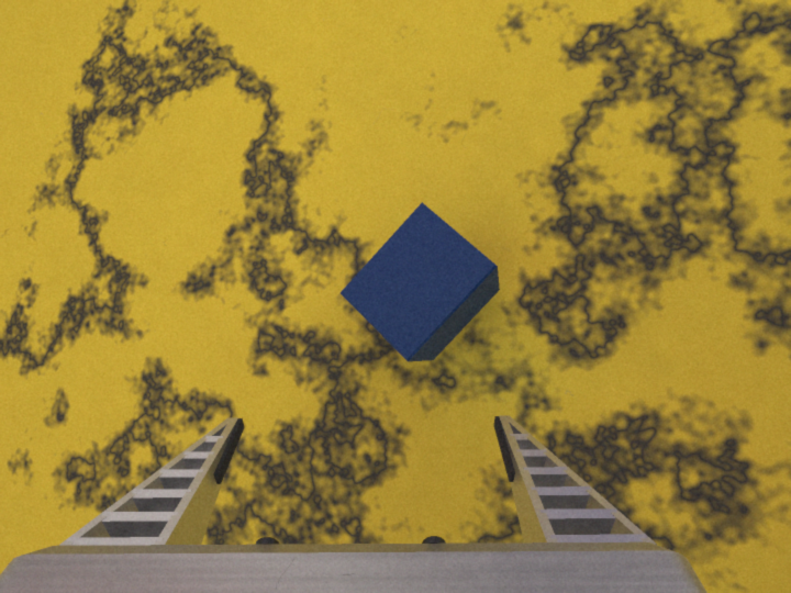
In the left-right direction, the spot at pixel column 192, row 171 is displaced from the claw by 11.8 cm to the left.
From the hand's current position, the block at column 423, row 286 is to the right.
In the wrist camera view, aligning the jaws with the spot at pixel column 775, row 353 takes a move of 16.6 cm to the right and 0.1 cm up.
